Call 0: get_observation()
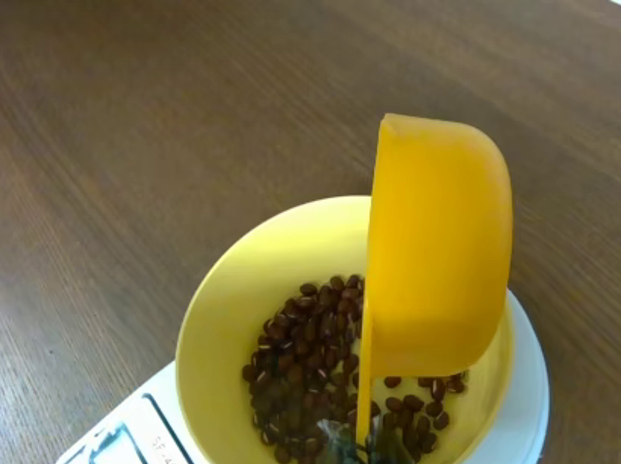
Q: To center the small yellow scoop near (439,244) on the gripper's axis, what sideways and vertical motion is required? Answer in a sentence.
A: 1.5 centimetres to the right and 3.0 centimetres up should do it.
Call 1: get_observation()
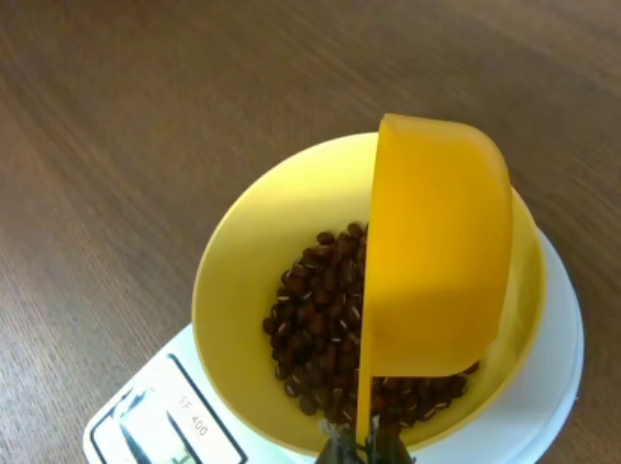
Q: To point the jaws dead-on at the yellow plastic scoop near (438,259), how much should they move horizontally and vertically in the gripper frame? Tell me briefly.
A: Approximately 1.5 centimetres to the right and 2.7 centimetres up.
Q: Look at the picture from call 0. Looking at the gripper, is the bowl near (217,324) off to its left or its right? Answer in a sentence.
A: I'm going with left.
